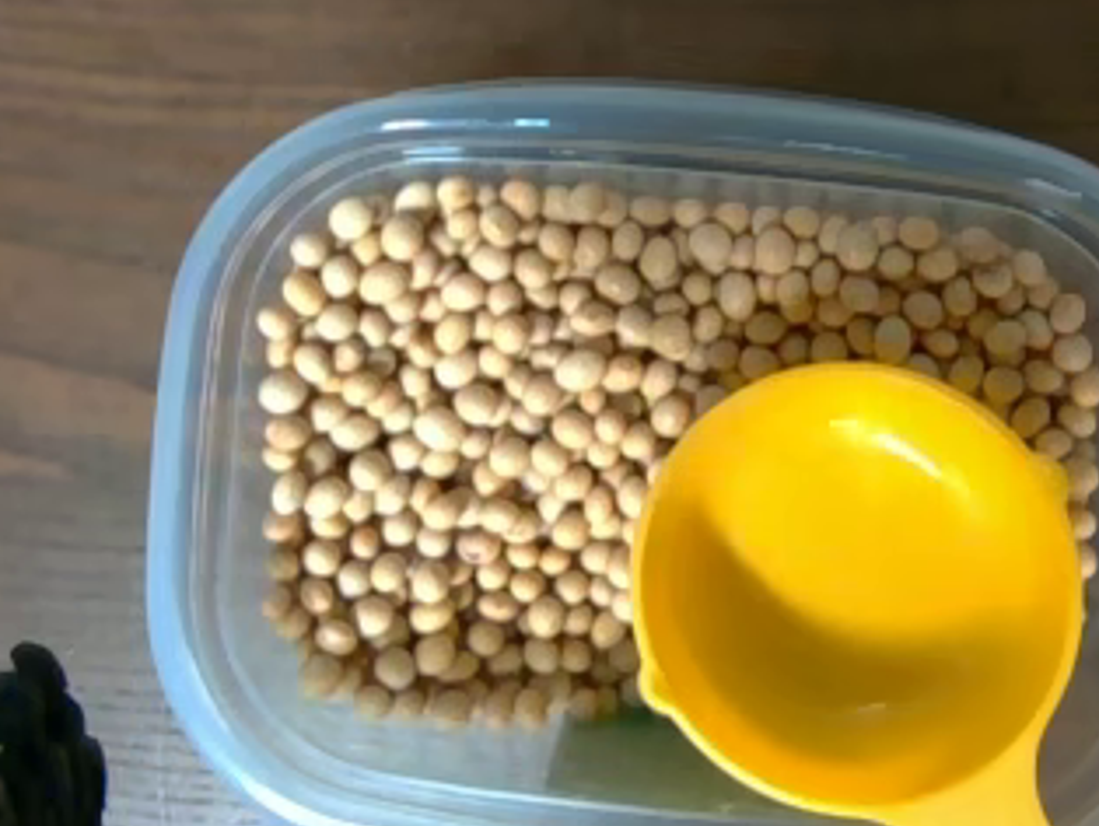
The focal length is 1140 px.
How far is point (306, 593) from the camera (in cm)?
18.7
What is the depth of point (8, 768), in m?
0.085
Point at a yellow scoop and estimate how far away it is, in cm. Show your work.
Pixel: (855, 551)
Edge pixels: (660, 709), (1075, 649)
Apparent size = √((1075 - 660)² + (709 - 649)²) = 419 px
Real size ≈ 6.0 cm
Depth = focal length × real size / apparent size = 1140 × 6.0 / 419 = 16.3 cm
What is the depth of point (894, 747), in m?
0.167
